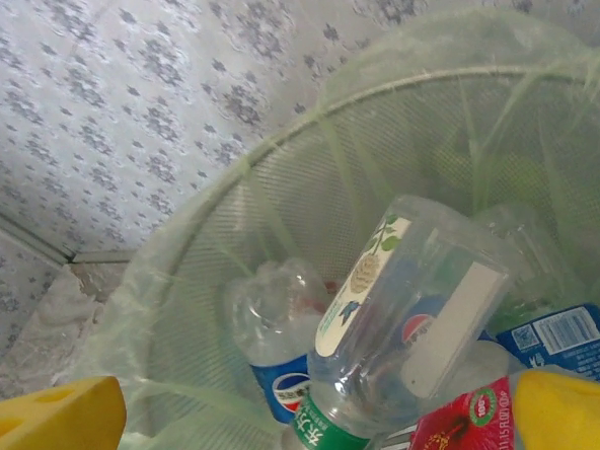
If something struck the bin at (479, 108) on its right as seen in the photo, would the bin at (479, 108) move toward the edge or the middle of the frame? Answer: the middle
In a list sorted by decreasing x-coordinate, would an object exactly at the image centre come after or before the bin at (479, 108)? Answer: after
